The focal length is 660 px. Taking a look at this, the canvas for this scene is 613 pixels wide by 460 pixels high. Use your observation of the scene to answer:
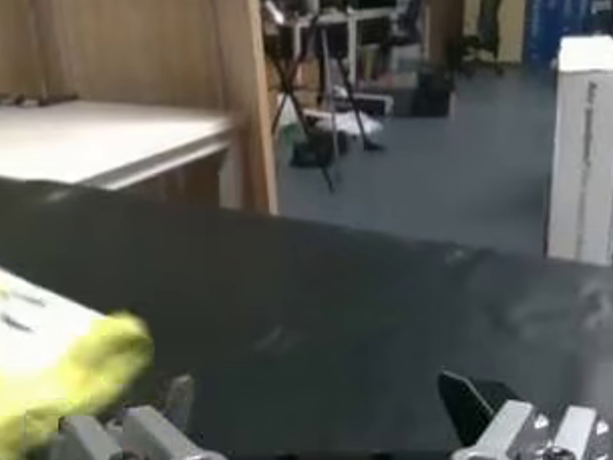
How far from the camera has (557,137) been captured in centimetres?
119.4

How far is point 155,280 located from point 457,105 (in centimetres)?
526.0

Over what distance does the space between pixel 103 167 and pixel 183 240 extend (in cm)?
44.3

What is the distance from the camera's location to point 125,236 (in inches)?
28.76

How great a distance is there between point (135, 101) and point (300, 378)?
1.518 meters

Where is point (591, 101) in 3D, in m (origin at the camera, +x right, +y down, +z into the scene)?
(0.492, -0.222, 1.154)

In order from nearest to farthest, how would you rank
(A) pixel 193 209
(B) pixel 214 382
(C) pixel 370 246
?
(B) pixel 214 382, (C) pixel 370 246, (A) pixel 193 209

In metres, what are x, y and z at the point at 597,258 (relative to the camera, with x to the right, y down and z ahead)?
(0.539, 0.052, 1.239)

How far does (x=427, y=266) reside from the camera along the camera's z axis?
62.3cm

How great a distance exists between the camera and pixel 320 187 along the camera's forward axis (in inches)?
142.61

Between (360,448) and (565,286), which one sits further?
(565,286)

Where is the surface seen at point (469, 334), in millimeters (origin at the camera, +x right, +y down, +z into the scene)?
(123, 79, 504)

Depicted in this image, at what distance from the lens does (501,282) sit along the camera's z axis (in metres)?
0.584

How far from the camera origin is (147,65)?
1778 mm

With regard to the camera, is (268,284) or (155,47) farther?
(155,47)

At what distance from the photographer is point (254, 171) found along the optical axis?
4.619 feet

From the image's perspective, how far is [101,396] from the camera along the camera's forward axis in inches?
16.20

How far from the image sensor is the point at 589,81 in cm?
114.5

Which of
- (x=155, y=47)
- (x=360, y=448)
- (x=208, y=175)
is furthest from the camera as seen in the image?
(x=155, y=47)

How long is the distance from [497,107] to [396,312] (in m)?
5.141

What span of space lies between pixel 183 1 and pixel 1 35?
33.54 inches

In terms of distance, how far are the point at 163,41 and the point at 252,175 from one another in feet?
1.834

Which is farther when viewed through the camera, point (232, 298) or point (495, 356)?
point (232, 298)
